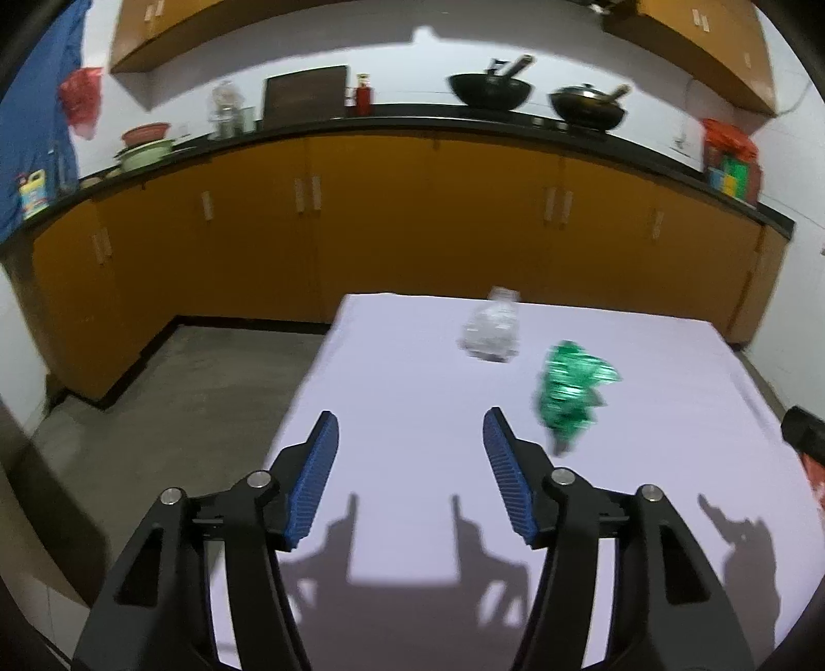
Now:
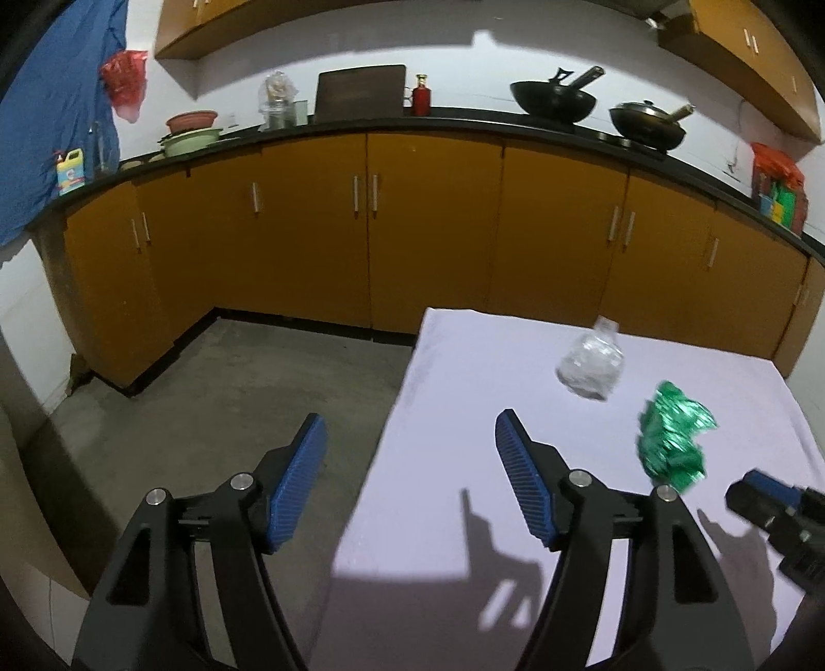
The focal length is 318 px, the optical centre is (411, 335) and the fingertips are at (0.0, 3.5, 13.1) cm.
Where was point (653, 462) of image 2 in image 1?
[545, 415]
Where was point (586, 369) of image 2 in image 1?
[482, 334]
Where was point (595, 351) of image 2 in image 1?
[488, 317]
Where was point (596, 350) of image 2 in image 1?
[489, 315]
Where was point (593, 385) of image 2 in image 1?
[490, 348]
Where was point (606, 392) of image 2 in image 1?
[504, 354]
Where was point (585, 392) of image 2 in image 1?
[484, 355]
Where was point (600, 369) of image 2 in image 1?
[493, 333]
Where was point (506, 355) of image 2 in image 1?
[411, 328]
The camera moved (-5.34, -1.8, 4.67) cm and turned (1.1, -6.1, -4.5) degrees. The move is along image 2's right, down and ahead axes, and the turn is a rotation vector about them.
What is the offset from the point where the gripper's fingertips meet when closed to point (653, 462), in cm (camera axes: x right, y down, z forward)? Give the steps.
Match in image 1: (545, 415)
Lens distortion: too large to triangulate
Depth ≈ 17.4 cm
Right of the camera ≈ 18.3 cm
Down from the camera ≈ 9.6 cm
From the fingertips = (right, down, depth) − fingertips = (18.3, 9.6, 17.4) − (0.0, 3.5, 13.1) = (18.3, 6.1, 4.3) cm
Between the fingers? no
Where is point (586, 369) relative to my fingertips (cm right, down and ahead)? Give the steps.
Match in image 1: (482, 334)
Lens distortion: too large to triangulate
Depth ≈ 24.6 cm
Right of the camera ≈ 15.2 cm
Down from the camera ≈ 3.0 cm
From the fingertips = (right, down, depth) − fingertips = (15.2, 3.0, 24.6) − (0.0, 3.5, 13.1) = (15.2, -0.5, 11.5) cm
Between the fingers? no
